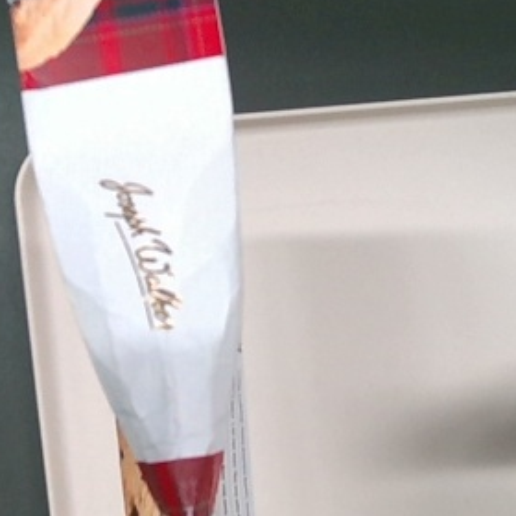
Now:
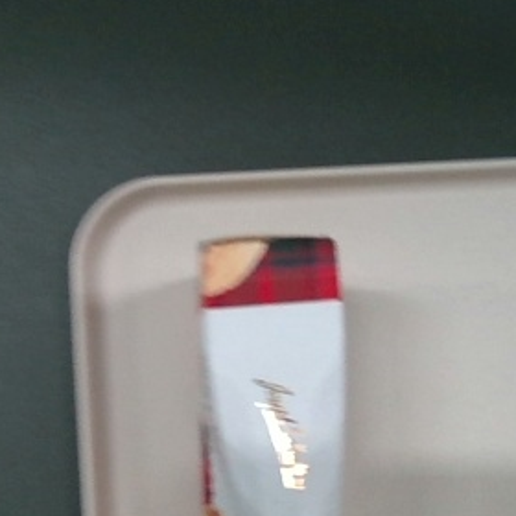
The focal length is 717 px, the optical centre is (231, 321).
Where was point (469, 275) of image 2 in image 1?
[317, 197]
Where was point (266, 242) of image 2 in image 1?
moved
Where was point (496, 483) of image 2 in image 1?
[339, 351]
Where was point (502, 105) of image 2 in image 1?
[343, 65]
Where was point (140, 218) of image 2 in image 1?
hidden
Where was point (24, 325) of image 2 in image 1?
out of view
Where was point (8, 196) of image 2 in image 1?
out of view
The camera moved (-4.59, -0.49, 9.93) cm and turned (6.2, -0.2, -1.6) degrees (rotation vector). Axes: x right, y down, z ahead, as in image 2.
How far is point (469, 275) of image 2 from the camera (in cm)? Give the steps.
Same point in image 1: (317, 197)
Lens distortion: small
Without the rotation = (317, 197) rotated by (-6.2, 0.2, 1.6) degrees = (321, 278)
Parallax in x = 321 - 469 = -148 px
Pixels from centre = 321 - 231 = 90 px
Depth = (focal length * move right - pixels from centre * move ahead) / parallax = (717 * (-4.59) - 90 * 9.93) / (-148) = (-3291.03 - 893.7) / (-148) = -4184.73 / (-148) = 28.3 cm
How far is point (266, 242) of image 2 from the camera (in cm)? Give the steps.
Same point in image 1: it moved, so can't triangulate
Depth: about 20.1 cm
